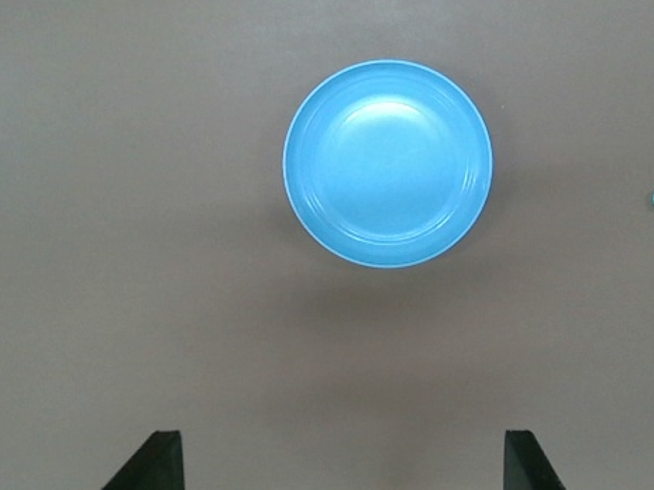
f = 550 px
### Distance of the blue plate near (388, 164) from the lens, in centimetres? Round it.
53 cm

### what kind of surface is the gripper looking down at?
plain, smooth grey-brown surface

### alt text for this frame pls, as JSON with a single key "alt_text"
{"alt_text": "Top-down view of a round blue plate on a plain grey-brown surface, with two dark gripper fingers at the bottom edge"}

### which one is more distant the spot at (393, 34) or the spot at (185, 387)
the spot at (185, 387)

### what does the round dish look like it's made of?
plastic, by the look of it

### If you measured straight from the blue plate near (388, 164) to the spot at (470, 448) with a ruler, what would you get, in centimetres? Round it.
34 cm

